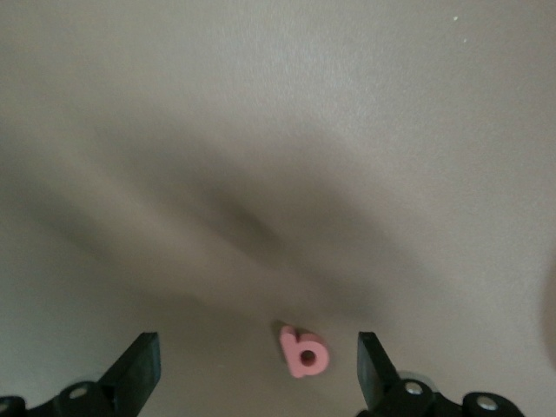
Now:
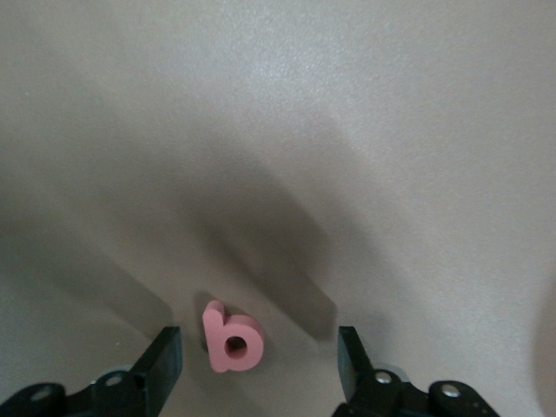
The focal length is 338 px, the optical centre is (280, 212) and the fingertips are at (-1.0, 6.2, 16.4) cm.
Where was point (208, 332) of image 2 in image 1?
[285, 350]
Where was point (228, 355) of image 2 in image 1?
[303, 364]
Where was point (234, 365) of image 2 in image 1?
[308, 371]
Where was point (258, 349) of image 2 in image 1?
[324, 357]
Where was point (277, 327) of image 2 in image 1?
[336, 339]
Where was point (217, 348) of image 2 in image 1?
[294, 360]
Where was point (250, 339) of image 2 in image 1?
[317, 351]
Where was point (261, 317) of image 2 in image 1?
[323, 333]
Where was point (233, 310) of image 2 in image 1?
[302, 331]
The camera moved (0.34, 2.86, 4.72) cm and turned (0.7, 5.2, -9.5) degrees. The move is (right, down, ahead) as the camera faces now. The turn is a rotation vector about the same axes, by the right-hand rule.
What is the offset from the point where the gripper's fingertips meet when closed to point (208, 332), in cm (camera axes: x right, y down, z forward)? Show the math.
Match in image 1: (285, 350)
Lens distortion: small
With the camera's turn undone = (285, 350) rotated by (-0.7, -5.2, 9.5) degrees = (231, 352)
Disparity in x = 231 − 208 = 23 px
Pixels from centre = 231 − 280 = -49 px
Depth = (focal length × move right − pixels from centre × move ahead) / disparity = (338 × 0.34 − (-49) × 4.72) / 23 = (114.92 − (-231.28)) / 23 = 346.2 / 23 = 15.1 cm
Right of the camera = (x − centre x) × depth / focal length = (208 − 280) × 15.1 / 338 = -3.2 cm
Down from the camera = (y − centre y) × depth / focal length = (332 − 212) × 15.1 / 338 = 5.4 cm
From the fingertips = (right, down, depth) − fingertips = (-3.2, 5.4, 15.1) − (-1.0, 6.2, 16.4) = (-2.2, -0.8, -1.3) cm
Between the fingers? maybe
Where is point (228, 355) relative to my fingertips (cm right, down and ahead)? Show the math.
Match in image 1: (303, 364)
Lens distortion: small
With the camera's turn undone = (303, 364) rotated by (-0.7, -5.2, 9.5) degrees = (247, 368)
Disparity in x = 247 − 228 = 19 px
Pixels from centre = 247 − 280 = -33 px
Depth = (focal length × move right − pixels from centre × move ahead) / disparity = (338 × 0.34 − (-33) × 4.72) / 19 = (114.92 − (-155.76)) / 19 = 270.68 / 19 = 14.2 cm
Right of the camera = (x − centre x) × depth / focal length = (228 − 280) × 14.2 / 338 = -2.2 cm
Down from the camera = (y − centre y) × depth / focal length = (355 − 212) × 14.2 / 338 = 6.0 cm
From the fingertips = (right, down, depth) − fingertips = (-2.2, 6.0, 14.2) − (-1.0, 6.2, 16.4) = (-1.2, -0.2, -2.2) cm
Between the fingers? yes
